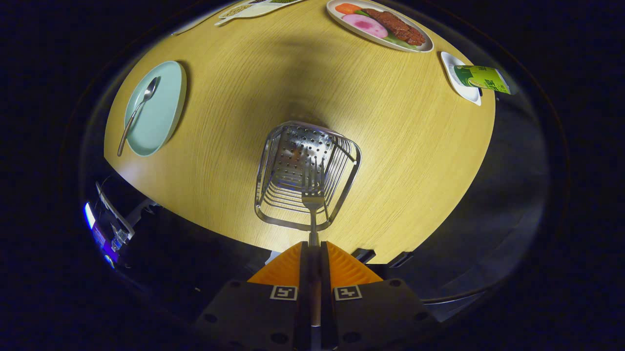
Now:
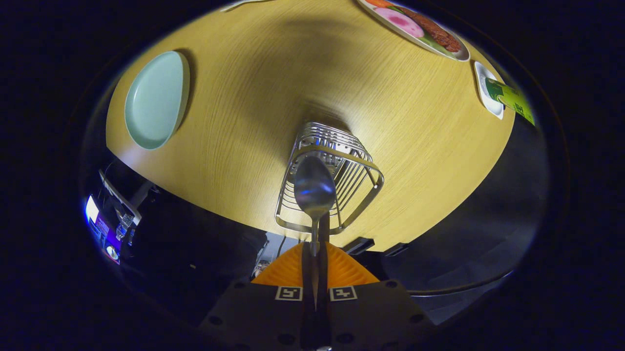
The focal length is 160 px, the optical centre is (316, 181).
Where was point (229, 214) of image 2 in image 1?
[218, 228]
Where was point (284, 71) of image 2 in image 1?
[267, 80]
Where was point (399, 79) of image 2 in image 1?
[370, 78]
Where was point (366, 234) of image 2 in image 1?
[365, 245]
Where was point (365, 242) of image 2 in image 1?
[365, 253]
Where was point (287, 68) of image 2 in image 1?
[270, 78]
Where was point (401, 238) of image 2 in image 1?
[403, 246]
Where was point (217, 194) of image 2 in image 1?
[206, 206]
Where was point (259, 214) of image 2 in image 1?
[248, 227]
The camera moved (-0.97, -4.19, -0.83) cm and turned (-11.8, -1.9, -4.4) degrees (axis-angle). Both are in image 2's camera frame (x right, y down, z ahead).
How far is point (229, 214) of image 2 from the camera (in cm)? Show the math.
In image 1: (218, 228)
Lens distortion: too large to triangulate
Estimated depth ≈ 29.1 cm
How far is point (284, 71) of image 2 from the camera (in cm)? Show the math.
In image 1: (267, 80)
Lens distortion: too large to triangulate
Estimated depth ≈ 13.6 cm
